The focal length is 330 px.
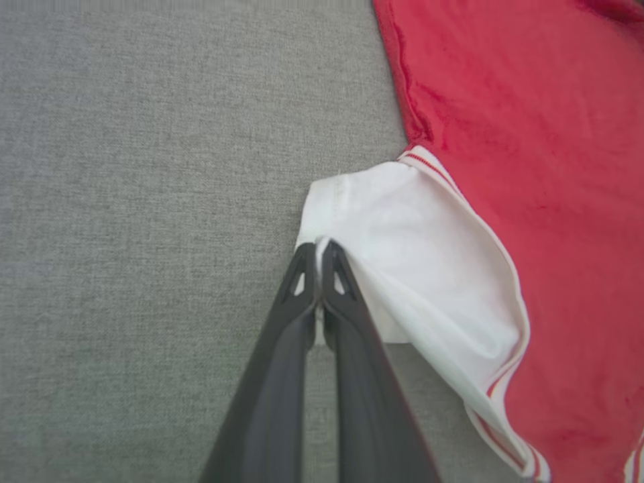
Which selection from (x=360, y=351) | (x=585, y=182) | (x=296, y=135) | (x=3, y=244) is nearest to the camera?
(x=360, y=351)

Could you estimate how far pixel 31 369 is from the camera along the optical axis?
4.30 inches

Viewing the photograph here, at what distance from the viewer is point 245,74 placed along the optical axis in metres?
0.159

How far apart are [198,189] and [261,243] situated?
0.118ft

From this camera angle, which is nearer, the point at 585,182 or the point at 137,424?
the point at 137,424

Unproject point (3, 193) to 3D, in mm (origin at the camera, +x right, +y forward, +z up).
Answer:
(-124, 117, 19)

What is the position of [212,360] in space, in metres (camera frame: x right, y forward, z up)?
(-0.043, 0.128, -0.047)

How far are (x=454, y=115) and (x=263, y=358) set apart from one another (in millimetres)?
173

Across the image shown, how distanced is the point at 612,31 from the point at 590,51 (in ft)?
0.140

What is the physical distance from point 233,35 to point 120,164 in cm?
9.0

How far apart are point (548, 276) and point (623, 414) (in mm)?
82

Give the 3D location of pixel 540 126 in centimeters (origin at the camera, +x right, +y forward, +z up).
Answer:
(13.4, 20.2, 7.1)

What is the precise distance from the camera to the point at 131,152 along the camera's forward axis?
134 millimetres

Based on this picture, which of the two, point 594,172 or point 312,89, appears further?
point 594,172

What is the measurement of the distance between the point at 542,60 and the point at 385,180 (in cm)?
17.2

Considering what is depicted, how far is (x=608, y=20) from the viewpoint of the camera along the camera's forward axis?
0.842 ft

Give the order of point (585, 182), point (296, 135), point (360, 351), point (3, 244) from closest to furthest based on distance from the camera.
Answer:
1. point (360, 351)
2. point (3, 244)
3. point (296, 135)
4. point (585, 182)

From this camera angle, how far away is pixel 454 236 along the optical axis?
0.523ft

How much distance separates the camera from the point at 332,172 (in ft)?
0.523

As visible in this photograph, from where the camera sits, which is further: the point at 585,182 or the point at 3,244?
the point at 585,182

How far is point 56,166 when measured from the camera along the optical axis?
0.124 metres

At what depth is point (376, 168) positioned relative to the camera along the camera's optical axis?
15.2cm

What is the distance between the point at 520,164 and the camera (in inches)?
7.42
